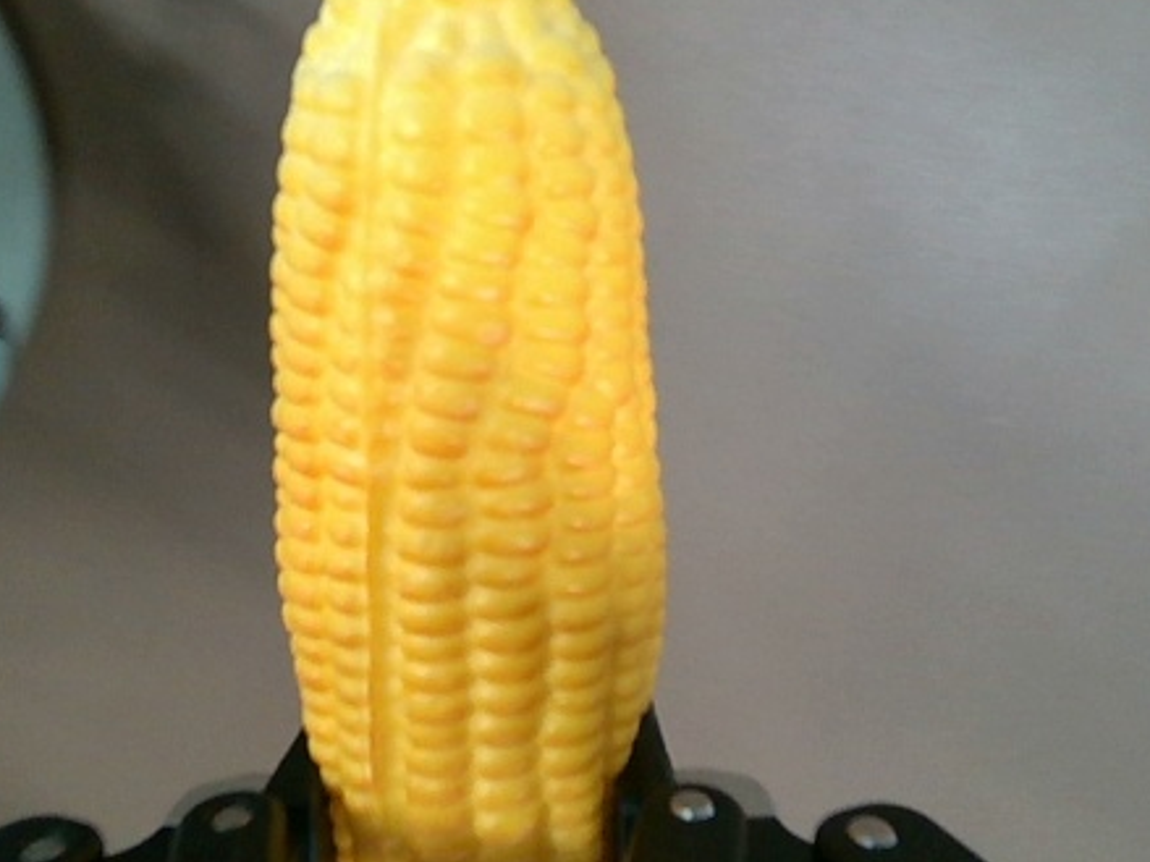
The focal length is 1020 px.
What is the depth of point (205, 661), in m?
0.41
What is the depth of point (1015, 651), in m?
0.39
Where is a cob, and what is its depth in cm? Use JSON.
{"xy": [472, 538], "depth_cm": 10.7}
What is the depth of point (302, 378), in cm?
10.8
